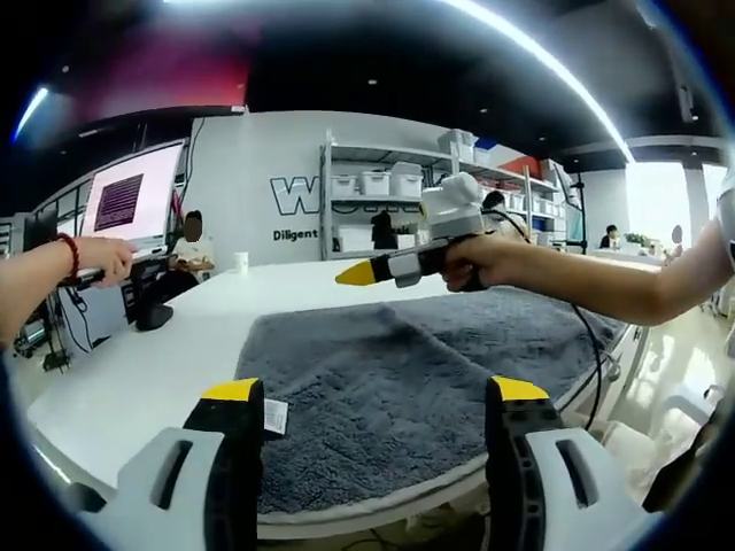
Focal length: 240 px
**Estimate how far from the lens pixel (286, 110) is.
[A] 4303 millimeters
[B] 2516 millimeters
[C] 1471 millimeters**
B

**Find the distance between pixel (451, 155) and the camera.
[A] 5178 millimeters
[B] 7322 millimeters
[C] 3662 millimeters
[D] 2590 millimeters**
D

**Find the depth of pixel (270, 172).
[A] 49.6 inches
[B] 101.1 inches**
B

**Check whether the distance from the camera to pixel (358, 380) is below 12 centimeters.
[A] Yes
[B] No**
B

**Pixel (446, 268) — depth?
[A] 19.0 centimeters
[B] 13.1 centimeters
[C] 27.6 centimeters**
C

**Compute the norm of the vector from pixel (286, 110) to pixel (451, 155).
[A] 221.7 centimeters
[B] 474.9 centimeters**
A

